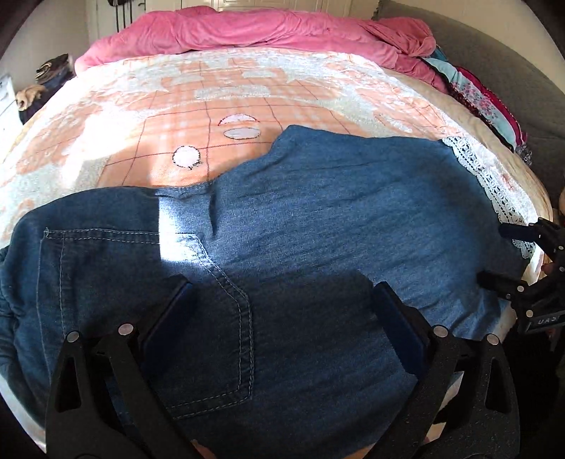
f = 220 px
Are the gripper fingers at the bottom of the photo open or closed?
Open, with the fingers apart.
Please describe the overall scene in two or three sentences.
A blue denim garment with a stitched pocket and a piece of white lace trim near it lies across a bed with a peach-and-white patterned cover. A pink blanket is bunched up along the far side of the bed, with a grey headboard or cushion to the right. Black gripper fingers reach in from the bottom of the view, and another black gripper is visible at the right edge.
Identify the one closer to the camera: the bed located at (247, 92) or the fleecy peach-and-white blanket located at (140, 140).
The fleecy peach-and-white blanket
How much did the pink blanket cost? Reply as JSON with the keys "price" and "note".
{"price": null, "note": "The price can't be told from the photo."}
